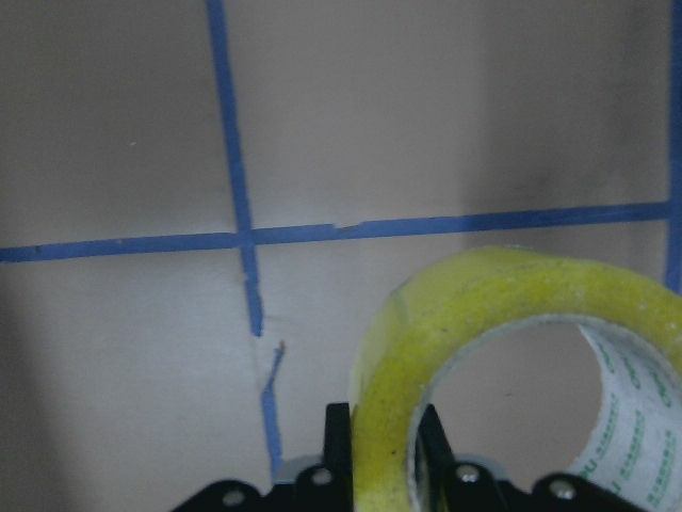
Q1. In terms of depth, which comes first from the camera: the point at [230, 348] or the point at [454, 50]?
[A] the point at [454, 50]
[B] the point at [230, 348]
A1. A

Q2. Q: distance between the point at [265, 442] and the point at [304, 24]?
[A] 16cm
[B] 26cm
A2. B

Q3. camera to the point at [285, 66] distance pls
[A] 27cm
[B] 42cm
[C] 17cm
A3. A

Q4. How far is the point at [265, 442] from where the picture was taken?
[A] 51cm
[B] 33cm
[C] 21cm
[D] 13cm
A4. B

Q5. please estimate depth for the point at [649, 351]
[A] 8cm
[B] 14cm
A5. B

Q6. Estimate how far from the lens the point at [622, 217] is.
[A] 15cm
[B] 27cm
A6. B

Q7. Between the point at [454, 50] and the point at [622, 217], how far is it?
[A] 9cm
[B] 13cm
A7. B

Q8. Please report the distance between the lens and the point at [304, 24].
[A] 26cm
[B] 8cm
[C] 14cm
A8. A

